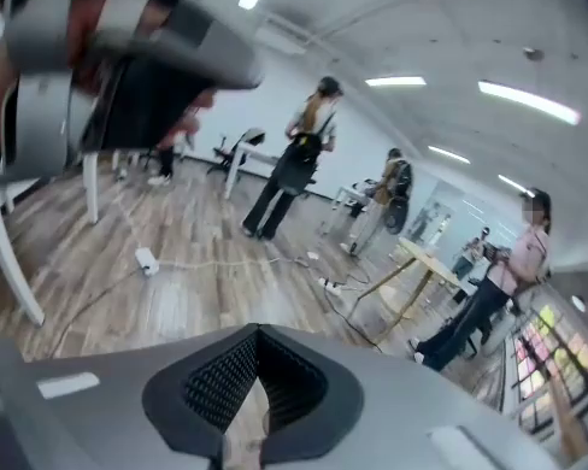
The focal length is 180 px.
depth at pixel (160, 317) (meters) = 0.740
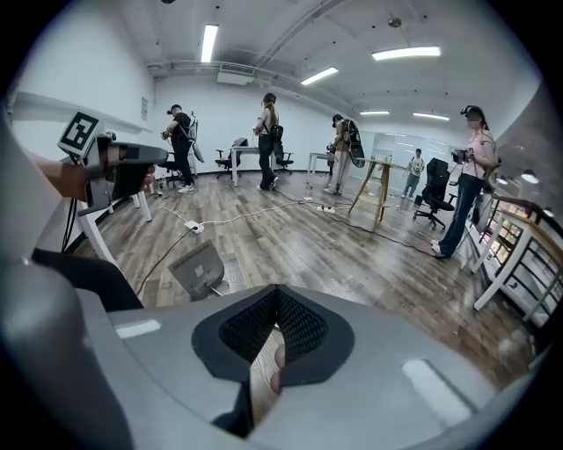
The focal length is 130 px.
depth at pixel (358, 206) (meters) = 1.908
